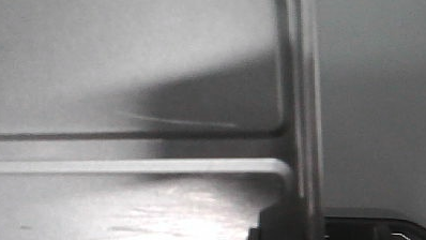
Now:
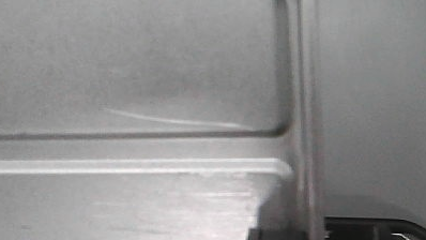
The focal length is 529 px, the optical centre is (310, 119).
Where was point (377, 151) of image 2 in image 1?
[377, 153]
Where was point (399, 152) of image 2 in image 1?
[400, 154]
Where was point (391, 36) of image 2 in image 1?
[391, 38]
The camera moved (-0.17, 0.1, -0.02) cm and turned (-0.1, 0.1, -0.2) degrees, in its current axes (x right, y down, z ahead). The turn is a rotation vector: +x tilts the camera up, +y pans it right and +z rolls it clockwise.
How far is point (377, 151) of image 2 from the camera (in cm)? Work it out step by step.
Same point in image 1: (377, 153)
Lens distortion: small
Corrected for the turn = (377, 153) rotated by (0.1, -0.1, 0.2) degrees = (376, 152)
Parallax in x = 376 - 377 = -1 px, too small to triangulate
Depth ≈ 102.5 cm
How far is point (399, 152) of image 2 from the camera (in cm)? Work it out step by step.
Same point in image 1: (400, 154)
Lens distortion: small
Corrected for the turn = (400, 154) rotated by (0.1, -0.1, 0.2) degrees = (399, 153)
Parallax in y = 153 - 152 = 1 px, too small to triangulate
Depth ≈ 101.3 cm
